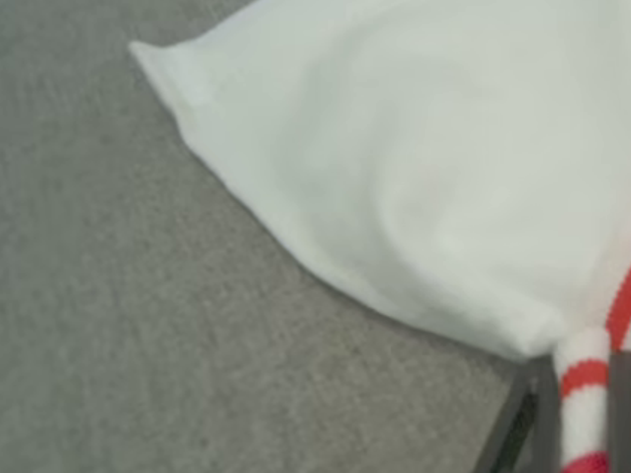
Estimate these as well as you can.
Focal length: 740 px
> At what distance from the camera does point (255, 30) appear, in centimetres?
About 17.3 centimetres.
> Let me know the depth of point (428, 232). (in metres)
About 0.120 metres.
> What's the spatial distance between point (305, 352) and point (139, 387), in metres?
About 0.028 metres.
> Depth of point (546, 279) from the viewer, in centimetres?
About 10.8 centimetres.
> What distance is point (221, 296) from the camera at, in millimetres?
About 139 millimetres.
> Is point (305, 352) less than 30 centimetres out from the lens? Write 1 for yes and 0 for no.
1
